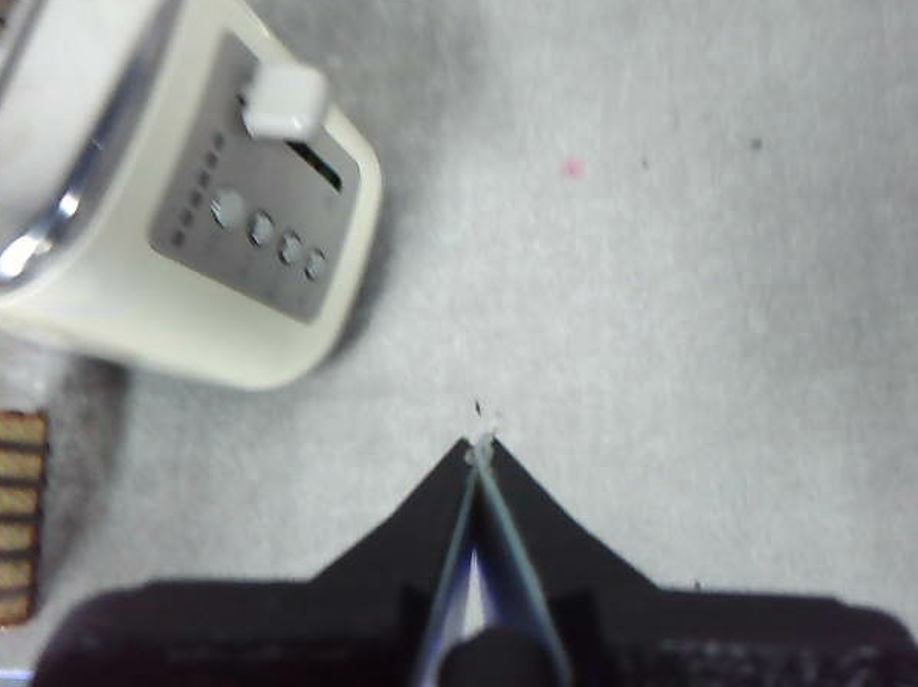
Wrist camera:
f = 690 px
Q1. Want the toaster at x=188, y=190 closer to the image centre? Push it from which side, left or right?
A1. left

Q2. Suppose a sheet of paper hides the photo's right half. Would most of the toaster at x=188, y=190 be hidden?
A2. no

